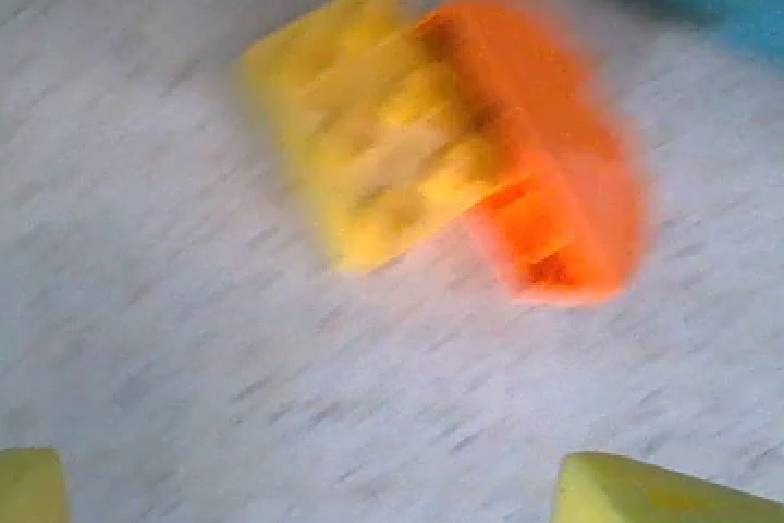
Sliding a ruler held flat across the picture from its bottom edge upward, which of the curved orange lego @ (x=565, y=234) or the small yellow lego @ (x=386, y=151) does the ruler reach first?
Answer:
the curved orange lego
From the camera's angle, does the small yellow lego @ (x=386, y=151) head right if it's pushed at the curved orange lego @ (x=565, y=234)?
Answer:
yes
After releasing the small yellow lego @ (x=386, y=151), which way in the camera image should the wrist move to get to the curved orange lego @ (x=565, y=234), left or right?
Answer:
right
